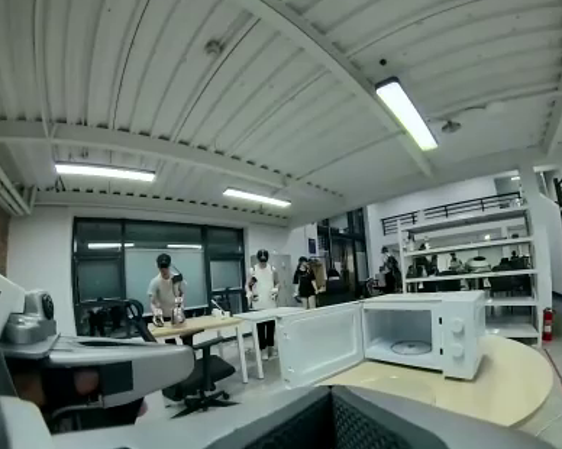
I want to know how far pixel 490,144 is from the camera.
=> 7.6 ft
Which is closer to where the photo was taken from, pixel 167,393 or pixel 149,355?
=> Pixel 149,355
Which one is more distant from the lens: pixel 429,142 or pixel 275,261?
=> Pixel 275,261
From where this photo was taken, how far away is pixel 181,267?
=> 14.5 ft
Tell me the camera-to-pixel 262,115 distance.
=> 7.9 ft
